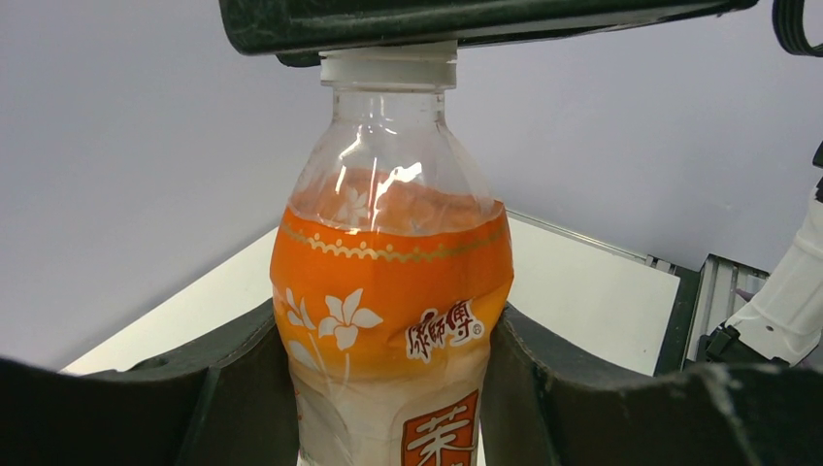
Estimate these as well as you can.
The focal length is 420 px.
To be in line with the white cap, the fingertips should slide 0.2 inches right.
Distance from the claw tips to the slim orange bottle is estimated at 2.7 inches.
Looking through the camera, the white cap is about 3.4 inches away.
